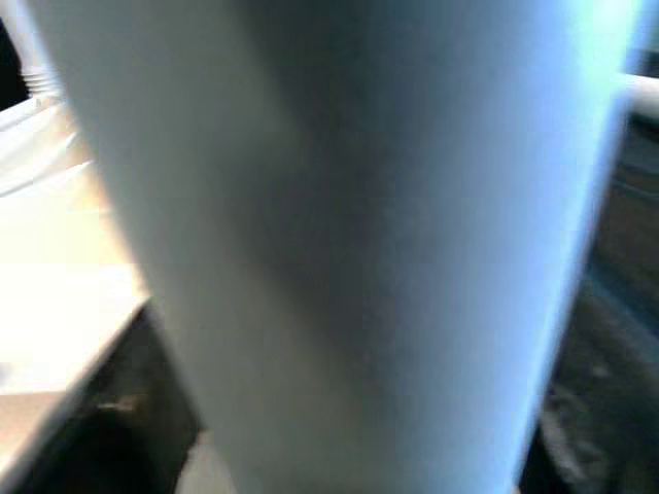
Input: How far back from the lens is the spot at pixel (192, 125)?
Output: It's roughly 4.6 cm from the lens.
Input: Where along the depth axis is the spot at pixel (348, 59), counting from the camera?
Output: 4.0 cm or so.
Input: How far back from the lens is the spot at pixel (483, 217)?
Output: Looks like 4.8 cm.
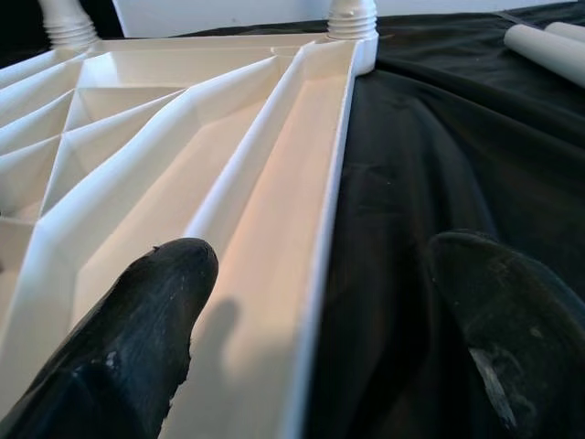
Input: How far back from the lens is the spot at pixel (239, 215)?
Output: It's roughly 18.2 cm from the lens.
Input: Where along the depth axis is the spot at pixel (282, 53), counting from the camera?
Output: 34.0 cm or so.
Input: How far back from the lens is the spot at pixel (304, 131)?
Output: Looks like 25.5 cm.
